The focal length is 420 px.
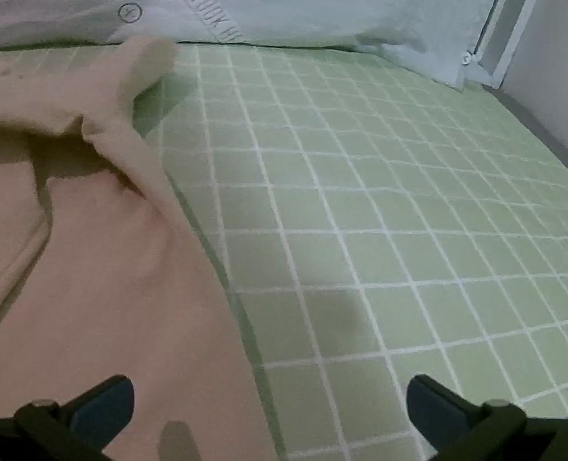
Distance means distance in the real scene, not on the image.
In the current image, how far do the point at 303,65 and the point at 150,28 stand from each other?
205mm

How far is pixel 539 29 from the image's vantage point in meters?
0.52

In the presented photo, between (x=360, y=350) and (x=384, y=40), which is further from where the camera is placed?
(x=384, y=40)

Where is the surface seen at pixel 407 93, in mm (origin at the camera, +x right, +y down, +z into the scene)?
(169, -192, 544)

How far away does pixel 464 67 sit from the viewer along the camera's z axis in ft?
1.89

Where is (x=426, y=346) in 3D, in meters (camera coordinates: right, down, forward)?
(0.094, 0.075, 0.258)

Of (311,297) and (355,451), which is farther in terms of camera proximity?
(311,297)

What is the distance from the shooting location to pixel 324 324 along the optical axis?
259 mm

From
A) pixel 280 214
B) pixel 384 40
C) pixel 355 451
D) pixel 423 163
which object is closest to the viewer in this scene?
pixel 355 451

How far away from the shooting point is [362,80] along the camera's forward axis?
0.54 meters

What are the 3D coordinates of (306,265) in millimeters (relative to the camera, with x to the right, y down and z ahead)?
(15, 24, 292)

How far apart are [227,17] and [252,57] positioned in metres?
0.06

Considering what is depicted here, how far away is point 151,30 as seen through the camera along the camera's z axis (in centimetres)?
45.9

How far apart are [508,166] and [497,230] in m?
0.15

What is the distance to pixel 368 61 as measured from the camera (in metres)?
0.56

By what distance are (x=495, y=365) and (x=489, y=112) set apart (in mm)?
469

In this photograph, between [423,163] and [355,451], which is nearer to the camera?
[355,451]

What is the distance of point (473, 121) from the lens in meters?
0.54

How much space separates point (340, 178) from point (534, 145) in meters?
0.37

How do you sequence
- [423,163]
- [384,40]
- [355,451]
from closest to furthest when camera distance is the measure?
[355,451] < [423,163] < [384,40]

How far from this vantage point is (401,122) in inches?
18.99

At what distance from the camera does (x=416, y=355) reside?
9.90 inches

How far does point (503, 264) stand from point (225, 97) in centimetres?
32.4
